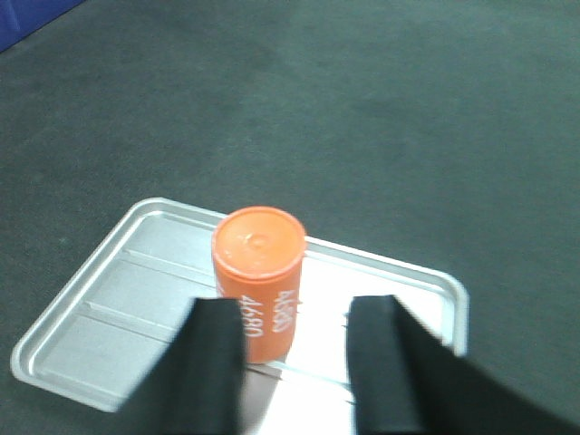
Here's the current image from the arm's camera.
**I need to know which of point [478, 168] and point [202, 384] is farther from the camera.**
point [478, 168]

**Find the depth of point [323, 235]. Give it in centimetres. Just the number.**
32.7

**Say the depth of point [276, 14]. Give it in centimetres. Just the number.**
59.3

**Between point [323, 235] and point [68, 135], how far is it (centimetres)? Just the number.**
24.0

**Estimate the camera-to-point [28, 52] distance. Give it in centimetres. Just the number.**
49.0

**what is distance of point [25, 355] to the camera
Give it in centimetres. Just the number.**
24.7

